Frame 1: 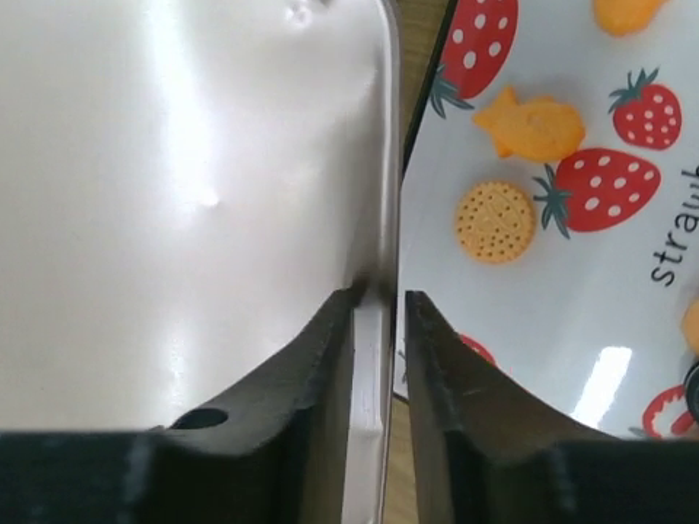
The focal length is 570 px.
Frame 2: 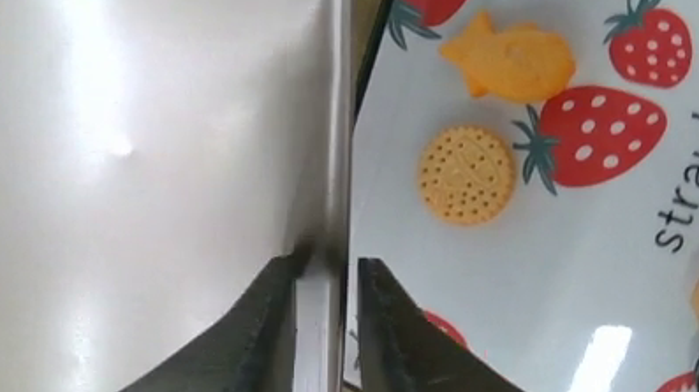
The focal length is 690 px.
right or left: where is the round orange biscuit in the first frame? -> Right
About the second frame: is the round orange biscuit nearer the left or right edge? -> Right
